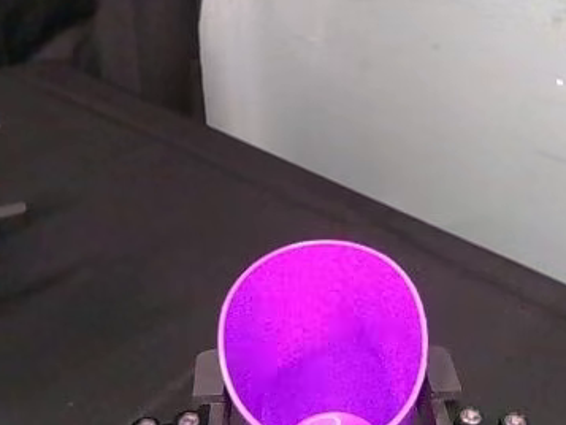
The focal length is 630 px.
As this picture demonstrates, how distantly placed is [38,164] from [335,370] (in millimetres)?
514

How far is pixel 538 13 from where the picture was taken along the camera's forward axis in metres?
0.653

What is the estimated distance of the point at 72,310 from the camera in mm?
464

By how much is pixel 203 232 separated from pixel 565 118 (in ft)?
1.400

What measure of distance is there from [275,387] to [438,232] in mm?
350

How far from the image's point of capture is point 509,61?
701 millimetres

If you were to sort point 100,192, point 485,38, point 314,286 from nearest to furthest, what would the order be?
point 314,286, point 100,192, point 485,38

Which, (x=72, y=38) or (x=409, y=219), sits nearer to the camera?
(x=409, y=219)

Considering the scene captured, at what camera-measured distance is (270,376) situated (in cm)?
19.9

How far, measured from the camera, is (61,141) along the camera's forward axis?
672 mm

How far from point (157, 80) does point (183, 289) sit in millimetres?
523

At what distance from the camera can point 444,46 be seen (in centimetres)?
75.2

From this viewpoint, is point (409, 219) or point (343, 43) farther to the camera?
point (343, 43)

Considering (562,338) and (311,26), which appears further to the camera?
(311,26)

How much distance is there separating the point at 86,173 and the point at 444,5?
453 mm

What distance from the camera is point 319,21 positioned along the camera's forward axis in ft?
2.875

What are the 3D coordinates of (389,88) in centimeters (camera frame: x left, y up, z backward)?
(-14.5, 17.0, -84.3)

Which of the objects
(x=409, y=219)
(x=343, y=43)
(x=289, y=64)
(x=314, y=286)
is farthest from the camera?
(x=289, y=64)

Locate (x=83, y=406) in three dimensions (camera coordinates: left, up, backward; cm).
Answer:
(12.4, -12.0, -39.5)

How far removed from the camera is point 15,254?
0.518 meters

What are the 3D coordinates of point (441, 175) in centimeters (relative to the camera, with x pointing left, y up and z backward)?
(-21.5, 5.1, -84.6)

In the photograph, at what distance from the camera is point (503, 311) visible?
45.2cm

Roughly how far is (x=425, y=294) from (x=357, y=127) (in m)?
0.487
